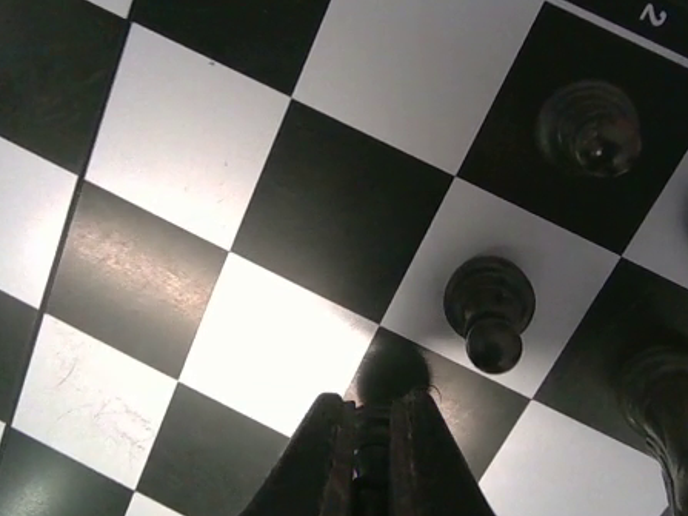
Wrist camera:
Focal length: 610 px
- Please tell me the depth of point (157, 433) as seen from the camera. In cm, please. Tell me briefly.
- The distance between the lens and point (157, 433) is 13.3 centimetres.
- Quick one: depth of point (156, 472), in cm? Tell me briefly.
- The distance from the camera to point (156, 472) is 13.7 centimetres.
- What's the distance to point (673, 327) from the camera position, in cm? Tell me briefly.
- Along the camera's viewing axis, point (673, 327) is 10.4 centimetres out.
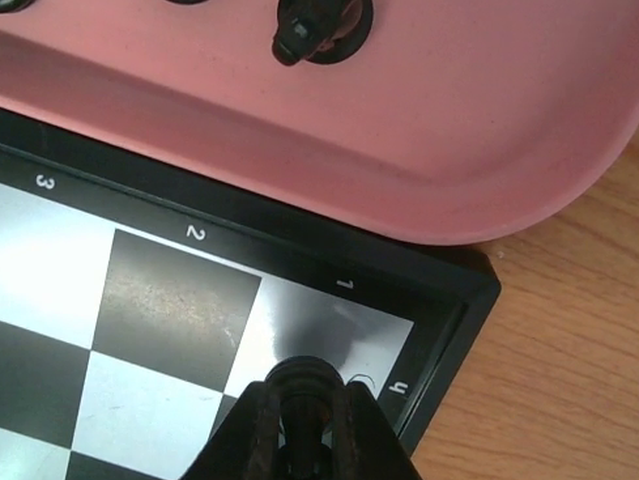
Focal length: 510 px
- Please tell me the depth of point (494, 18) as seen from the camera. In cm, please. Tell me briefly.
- The distance between the lens and point (494, 18) is 9.7 centimetres.
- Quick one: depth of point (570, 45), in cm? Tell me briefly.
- The distance from the camera to point (570, 45) is 9.8 centimetres.
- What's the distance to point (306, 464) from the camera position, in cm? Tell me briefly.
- Along the camera's viewing axis, point (306, 464) is 8.5 centimetres out.
